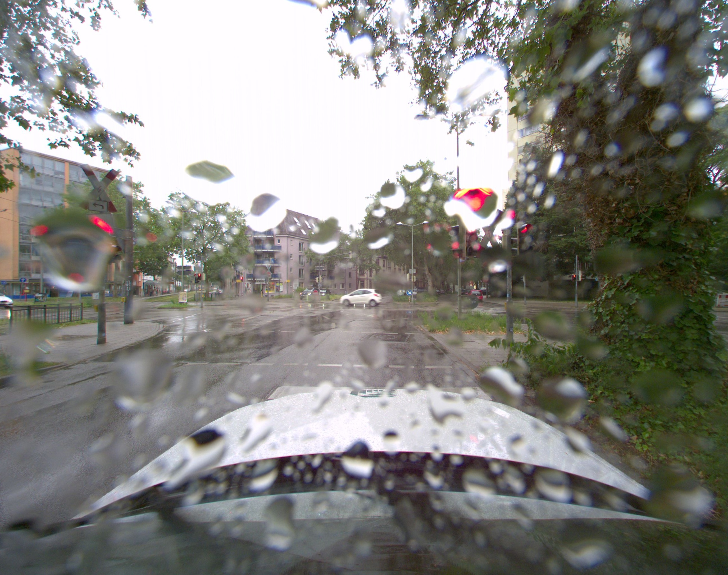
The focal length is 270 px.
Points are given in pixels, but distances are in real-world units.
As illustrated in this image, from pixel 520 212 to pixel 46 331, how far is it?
16804 mm

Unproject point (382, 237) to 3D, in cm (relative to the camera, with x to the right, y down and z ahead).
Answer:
(174, -600, 3404)

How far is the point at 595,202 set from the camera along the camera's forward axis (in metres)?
3.23

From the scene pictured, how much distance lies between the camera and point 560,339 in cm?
444

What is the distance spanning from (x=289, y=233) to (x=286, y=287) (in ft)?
35.0

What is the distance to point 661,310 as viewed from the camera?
22082mm

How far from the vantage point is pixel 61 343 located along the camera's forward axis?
7960mm

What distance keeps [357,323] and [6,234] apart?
65.4 m

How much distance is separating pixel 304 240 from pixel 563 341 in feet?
186

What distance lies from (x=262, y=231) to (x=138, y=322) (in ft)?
140

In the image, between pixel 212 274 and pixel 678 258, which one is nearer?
pixel 678 258

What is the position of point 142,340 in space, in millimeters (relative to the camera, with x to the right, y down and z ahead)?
(-6966, 1653, 8377)

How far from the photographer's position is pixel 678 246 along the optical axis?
22.0 meters

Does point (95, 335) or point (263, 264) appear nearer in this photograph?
point (95, 335)

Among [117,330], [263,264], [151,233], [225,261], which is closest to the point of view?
[117,330]

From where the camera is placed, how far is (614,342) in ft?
10.2

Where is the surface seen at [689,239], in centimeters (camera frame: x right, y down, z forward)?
(2644, -380, 2249)

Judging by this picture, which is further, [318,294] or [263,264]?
[263,264]

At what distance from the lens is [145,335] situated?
9.08 meters

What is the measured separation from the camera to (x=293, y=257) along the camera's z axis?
180 feet

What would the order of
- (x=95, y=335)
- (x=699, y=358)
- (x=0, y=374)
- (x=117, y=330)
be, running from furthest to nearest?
1. (x=117, y=330)
2. (x=95, y=335)
3. (x=699, y=358)
4. (x=0, y=374)

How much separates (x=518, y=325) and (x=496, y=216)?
4.43m

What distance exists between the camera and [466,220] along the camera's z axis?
7.18 meters
